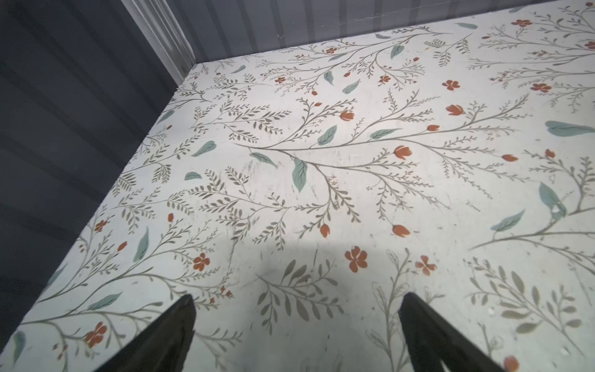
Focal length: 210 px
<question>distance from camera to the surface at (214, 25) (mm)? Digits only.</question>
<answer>388</answer>
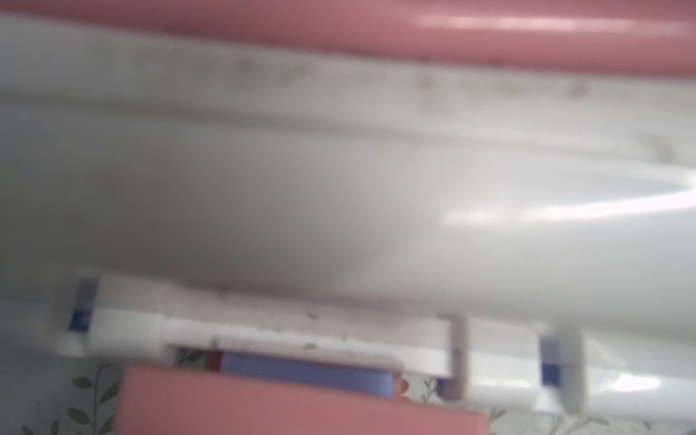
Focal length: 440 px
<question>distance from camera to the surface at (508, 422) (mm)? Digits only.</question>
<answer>152</answer>
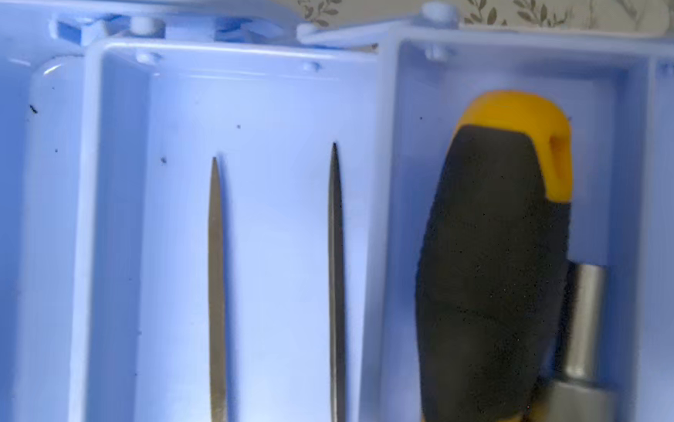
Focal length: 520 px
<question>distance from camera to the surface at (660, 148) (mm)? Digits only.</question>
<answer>120</answer>
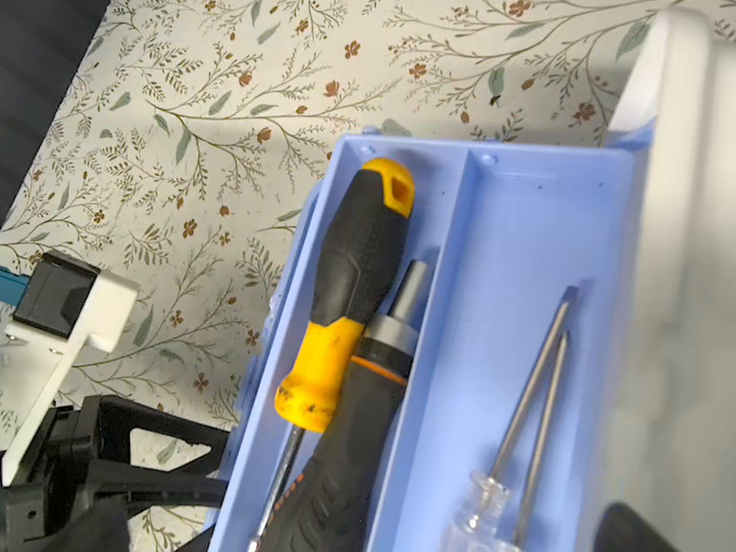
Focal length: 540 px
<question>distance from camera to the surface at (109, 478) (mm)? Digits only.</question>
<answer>229</answer>
